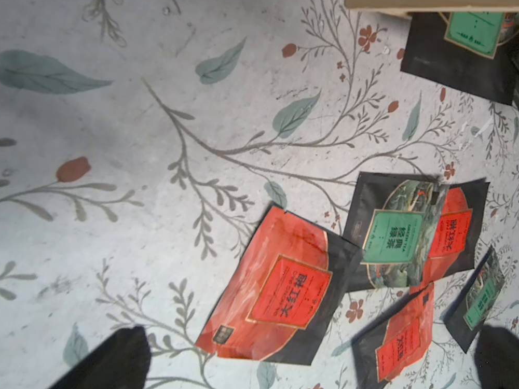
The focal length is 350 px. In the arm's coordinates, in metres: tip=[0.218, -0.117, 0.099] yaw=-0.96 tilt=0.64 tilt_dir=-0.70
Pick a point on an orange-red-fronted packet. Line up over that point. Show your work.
Orange-red-fronted packet: pixel (278, 304)
Where the gripper would land: (199, 213)
Gap right in the image ≈ 0.038 m
Gap up in the image ≈ -0.066 m
Image right, in the arm's axes = (cos(yaw), sin(yaw)) = (cos(-0.96), sin(-0.96)) = (0.574, -0.819)
Image up, in the arm's axes = (-sin(yaw), cos(yaw)) = (0.819, 0.574)
Move = gap right * image right + gap up * image up = 0.038 * (0.574, -0.819) + (-0.066) * (0.819, 0.574) = (-0.032, -0.069) m
Target = tip + move = (0.218, -0.117) + (-0.032, -0.069) = (0.186, -0.186) m
Distance to move = sqrt((-0.032)^2 + (-0.069)^2) = 0.076 m
Lined up before moving (within 0.02 m)? 0.076 >= 0.02, so no
